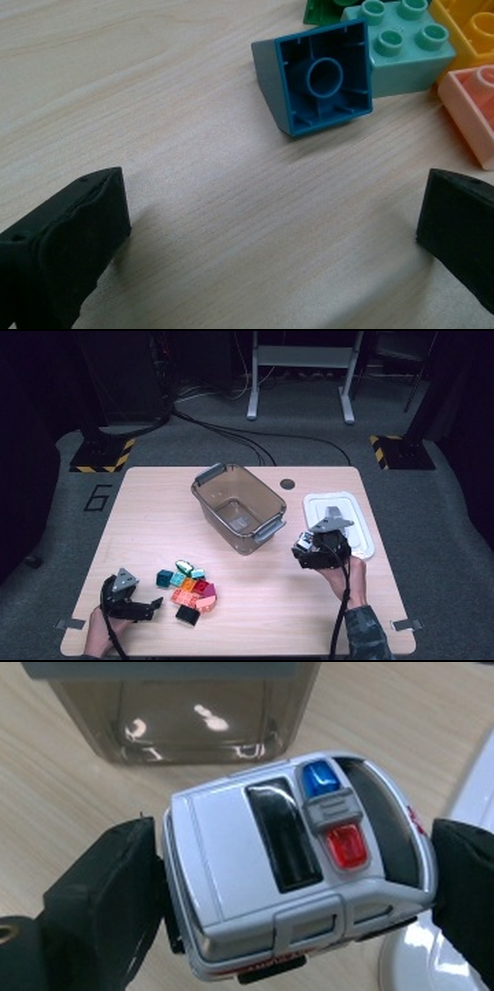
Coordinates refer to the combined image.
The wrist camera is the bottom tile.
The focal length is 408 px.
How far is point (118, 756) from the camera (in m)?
0.23
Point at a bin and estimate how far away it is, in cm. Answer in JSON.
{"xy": [161, 678], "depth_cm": 13.6}
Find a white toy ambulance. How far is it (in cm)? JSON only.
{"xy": [302, 860], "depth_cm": 7.3}
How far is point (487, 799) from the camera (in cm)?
23.5
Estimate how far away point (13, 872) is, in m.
0.21
